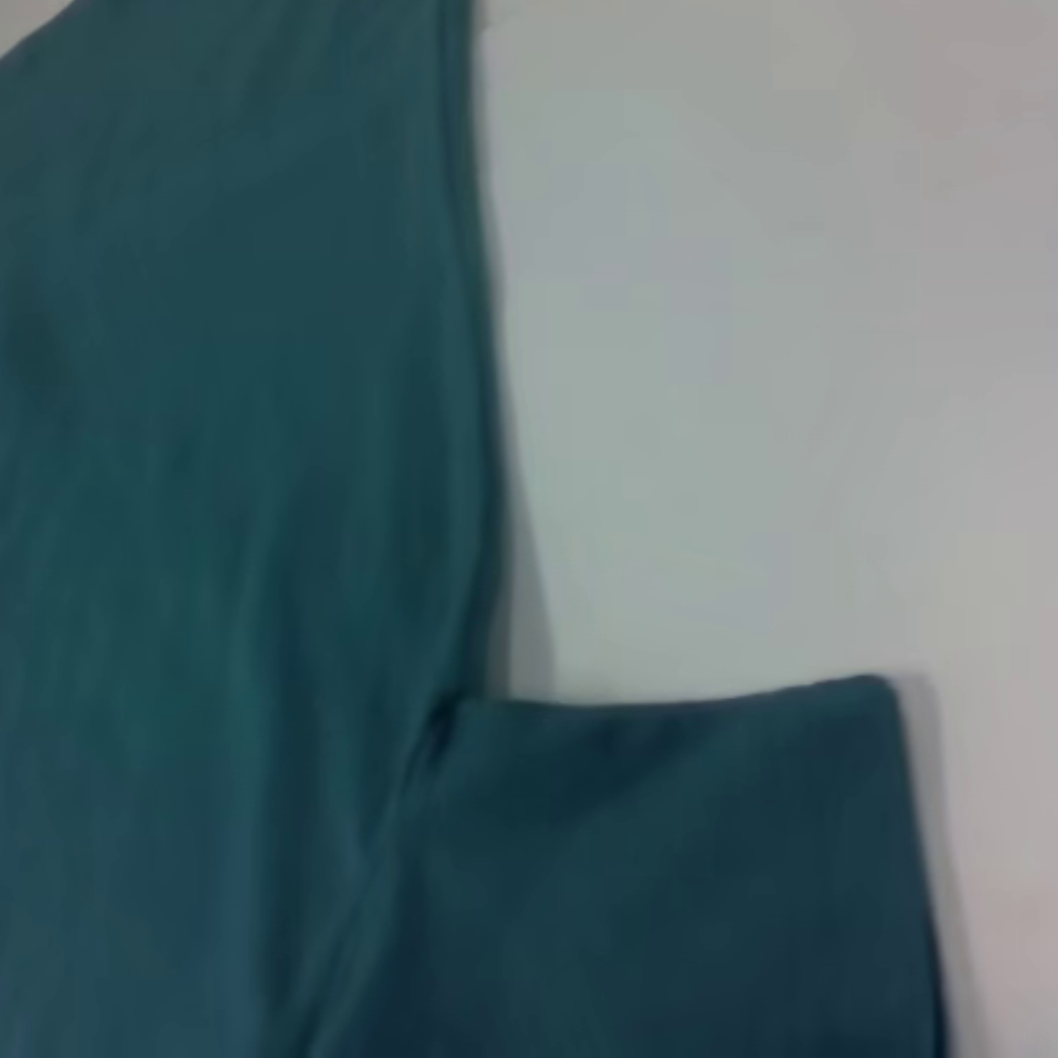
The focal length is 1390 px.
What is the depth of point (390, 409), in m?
0.342
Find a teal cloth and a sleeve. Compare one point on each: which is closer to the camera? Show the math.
Teal cloth: at (42, 492), depth ~ 41.7 cm
Sleeve: at (658, 879), depth ~ 23.8 cm
Comparison: 23.8 < 41.7
Answer: sleeve
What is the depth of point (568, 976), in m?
0.239
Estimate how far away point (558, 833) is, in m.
0.254
